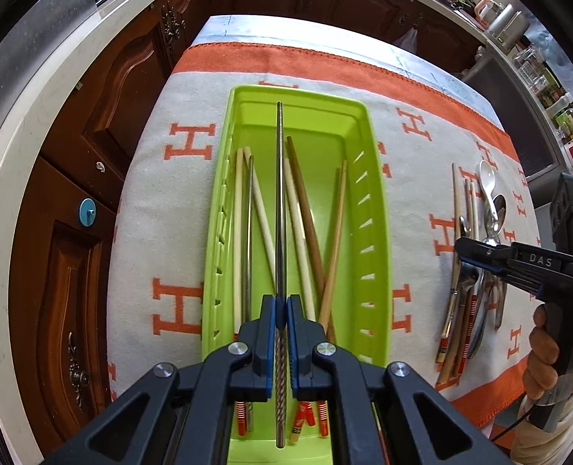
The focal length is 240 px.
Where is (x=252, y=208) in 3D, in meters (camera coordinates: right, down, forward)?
(-0.027, -0.019, 0.189)

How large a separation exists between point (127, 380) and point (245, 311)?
124 millimetres

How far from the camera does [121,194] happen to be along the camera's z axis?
18.3 centimetres

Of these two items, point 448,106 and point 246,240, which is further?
point 448,106

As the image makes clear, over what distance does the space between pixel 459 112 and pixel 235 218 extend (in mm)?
419

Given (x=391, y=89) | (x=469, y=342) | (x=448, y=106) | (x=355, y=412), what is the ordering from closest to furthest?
(x=355, y=412)
(x=469, y=342)
(x=391, y=89)
(x=448, y=106)

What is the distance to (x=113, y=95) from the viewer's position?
9.56 inches

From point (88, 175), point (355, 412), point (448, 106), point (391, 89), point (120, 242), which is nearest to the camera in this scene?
point (355, 412)

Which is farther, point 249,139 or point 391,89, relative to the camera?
point 391,89

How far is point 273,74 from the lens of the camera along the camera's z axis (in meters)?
0.239

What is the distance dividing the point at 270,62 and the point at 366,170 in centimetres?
19.4

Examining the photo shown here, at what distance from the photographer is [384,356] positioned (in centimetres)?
13.3

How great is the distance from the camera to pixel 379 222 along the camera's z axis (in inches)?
6.38

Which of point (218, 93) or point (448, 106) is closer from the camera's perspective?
point (218, 93)

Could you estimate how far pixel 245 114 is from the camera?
199mm

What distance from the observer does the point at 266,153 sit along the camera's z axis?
0.205 meters

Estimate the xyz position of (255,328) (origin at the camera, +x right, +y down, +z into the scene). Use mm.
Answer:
(-13, 41, 96)

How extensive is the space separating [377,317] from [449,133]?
0.300 meters

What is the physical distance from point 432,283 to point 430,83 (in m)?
0.364

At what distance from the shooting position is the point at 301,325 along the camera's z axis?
0.315 feet

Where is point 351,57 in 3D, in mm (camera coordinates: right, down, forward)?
(102, -270, 284)

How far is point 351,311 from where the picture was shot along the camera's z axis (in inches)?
7.11
